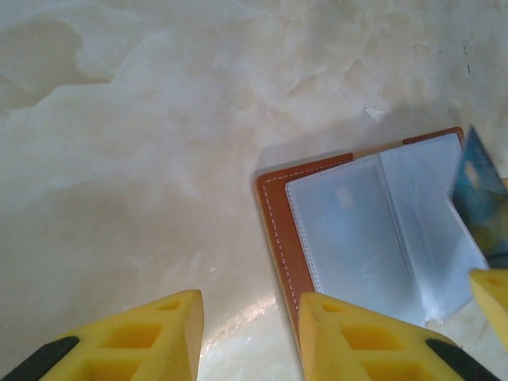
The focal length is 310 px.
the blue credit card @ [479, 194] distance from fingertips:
11.3 centimeters
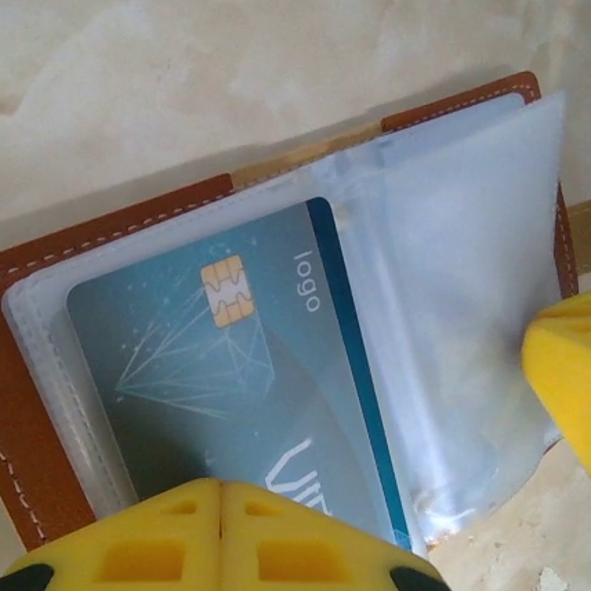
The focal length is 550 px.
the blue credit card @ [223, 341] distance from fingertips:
2.9 centimeters
